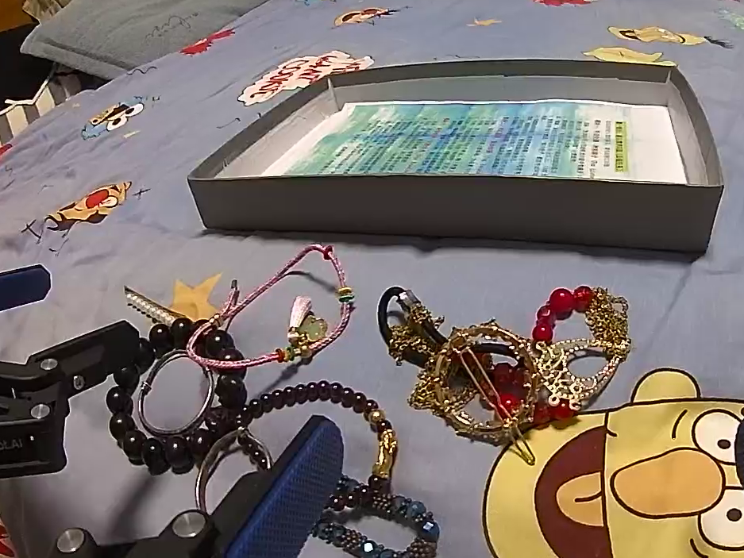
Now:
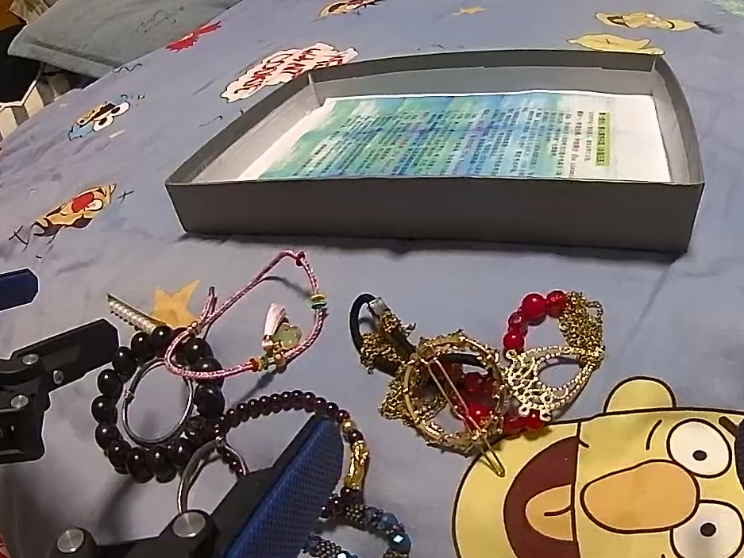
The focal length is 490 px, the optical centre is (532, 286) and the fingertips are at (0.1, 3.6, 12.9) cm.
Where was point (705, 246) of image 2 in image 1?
[724, 246]
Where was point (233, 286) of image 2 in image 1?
[256, 280]
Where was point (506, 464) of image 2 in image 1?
[536, 452]
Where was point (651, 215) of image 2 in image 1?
[673, 215]
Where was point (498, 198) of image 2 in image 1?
[524, 196]
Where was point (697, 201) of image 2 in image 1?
[717, 202]
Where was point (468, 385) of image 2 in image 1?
[498, 375]
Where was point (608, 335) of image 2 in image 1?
[634, 329]
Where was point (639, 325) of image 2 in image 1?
[665, 318]
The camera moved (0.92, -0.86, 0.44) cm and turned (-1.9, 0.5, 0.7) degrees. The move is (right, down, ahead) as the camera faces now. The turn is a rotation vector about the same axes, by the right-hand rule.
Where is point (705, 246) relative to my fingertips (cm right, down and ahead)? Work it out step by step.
In image 1: (724, 246)
Lens distortion: small
Corrected for the turn = (724, 246) rotated by (1.9, -0.5, -0.7) degrees = (719, 227)
Shift in y = 227 - 246 = -19 px
Pixels from centre = 227 - 286 = -59 px
Depth = (focal length · move down - pixels from centre · move ahead) / shift = (490 · (-0.86) - (-59) · 0.44) / (-19) = (-421.4 - (-25.96)) / (-19) = -395.44 / (-19) = 20.8 cm
Right of the camera ≈ 7.7 cm
Down from the camera ≈ -1.8 cm
From the fingertips = (right, down, depth) - fingertips = (7.7, -1.8, 20.8) - (0.1, 3.6, 12.9) = (7.6, -5.4, 7.9) cm
Between the fingers? no
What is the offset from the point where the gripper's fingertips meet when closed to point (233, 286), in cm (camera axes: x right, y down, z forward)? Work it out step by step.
In image 1: (256, 280)
Lens distortion: noticeable, but triangulation still works here
Corrected for the turn = (256, 280) rotated by (1.9, -0.5, -0.7) degrees = (250, 267)
Shift in y = 267 - 286 = -19 px
Pixels from centre = 267 - 286 = -19 px
Depth = (focal length · move down - pixels from centre · move ahead) / shift = (490 · (-0.86) - (-19) · 0.44) / (-19) = (-421.4 - (-8.36)) / (-19) = -413.04 / (-19) = 21.7 cm
Right of the camera ≈ -15.3 cm
Down from the camera ≈ 0.0 cm
From the fingertips = (right, down, depth) - fingertips = (-15.3, 0.0, 21.7) - (0.1, 3.6, 12.9) = (-15.4, -3.6, 8.8) cm
Between the fingers? no
